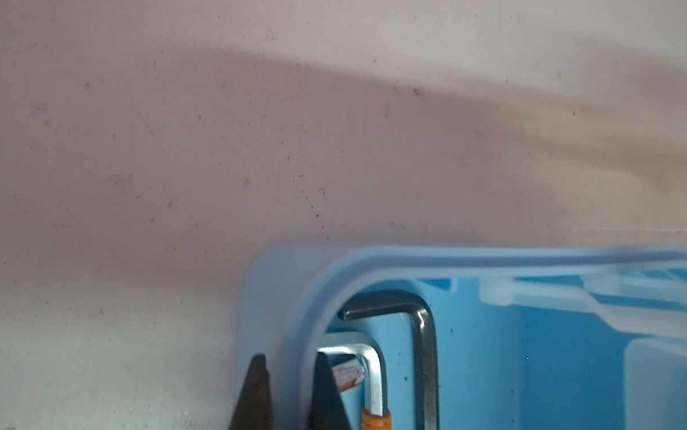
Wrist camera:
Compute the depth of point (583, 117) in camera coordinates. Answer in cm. 23.5 centimeters
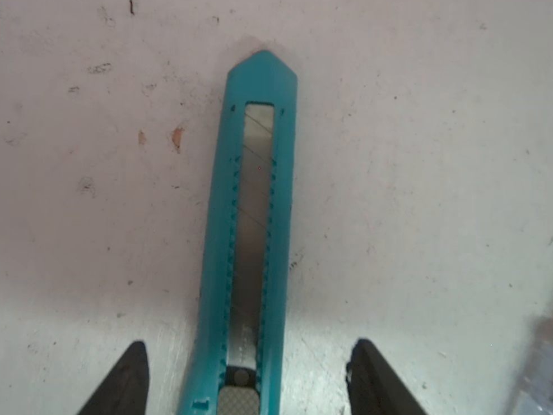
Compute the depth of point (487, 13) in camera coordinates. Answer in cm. 13.6 centimeters
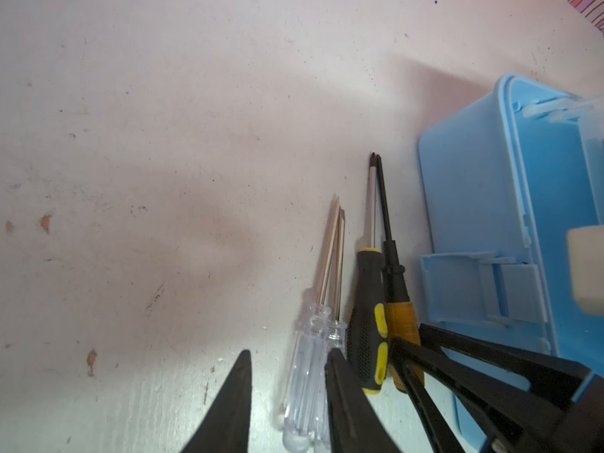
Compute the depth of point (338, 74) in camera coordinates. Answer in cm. 20.3 centimeters
